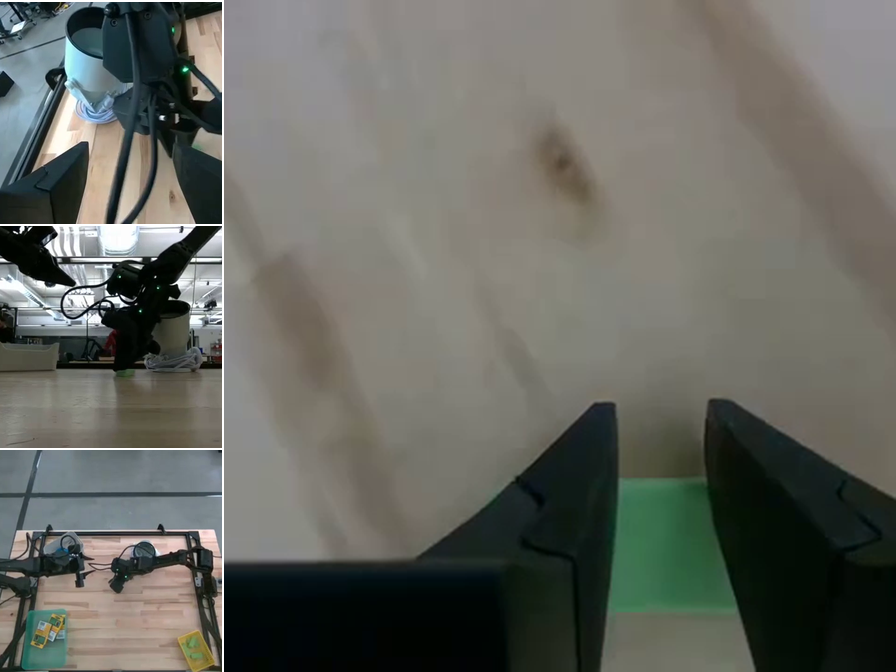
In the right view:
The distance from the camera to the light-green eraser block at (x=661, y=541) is 0.099m.
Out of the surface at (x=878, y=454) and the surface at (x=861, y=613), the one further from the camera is the surface at (x=878, y=454).
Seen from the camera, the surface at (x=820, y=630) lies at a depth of 0.062m.
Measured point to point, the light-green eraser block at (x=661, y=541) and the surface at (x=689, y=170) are 0.062m apart.
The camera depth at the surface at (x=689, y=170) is 0.099m.
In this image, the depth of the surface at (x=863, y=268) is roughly 0.090m.
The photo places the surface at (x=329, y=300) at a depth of 0.118m.
